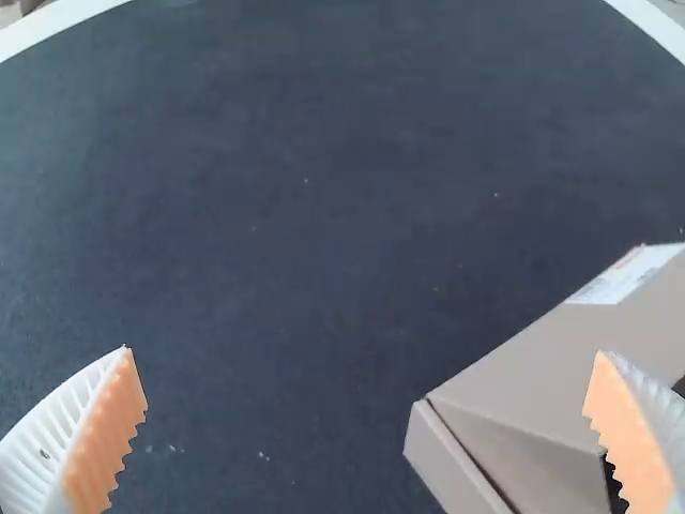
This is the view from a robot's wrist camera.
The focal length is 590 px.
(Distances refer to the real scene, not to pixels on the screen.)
Operator: Please compute the straight-line distance between pixel (121, 19) and pixel (407, 106). Tell me briefly.
Robot: Best guess: 43.0 cm.
Operator: Which is the closer of the two, pixel (585, 79) or pixel (121, 19)? Tell me briefly.
Robot: It's pixel (585, 79).
Operator: Give me the range from the camera to pixel (274, 477). Tell me briefly.
Robot: I'd estimate 33.9 cm.
Operator: Work out how far pixel (335, 138) is from the camera's viewpoint. Tell me briefly.
Robot: Pixel (335, 138) sits about 50.6 cm away.
Operator: Of pixel (551, 241) and pixel (407, 106), which one is farther from the camera? Tell me briefly.
Robot: Pixel (407, 106) is further away.
Operator: What distance is there between pixel (585, 79) and pixel (551, 241)? Tell me briefly.
Robot: Around 24.2 cm, point to point.
Operator: Roughly how far is pixel (578, 107) from pixel (274, 477) in the actual scene? Tell me briefly.
Robot: roughly 44.4 cm
Operator: At what distance from the camera does pixel (578, 107) appear? Tell me briefly.
Robot: Around 54.2 cm.
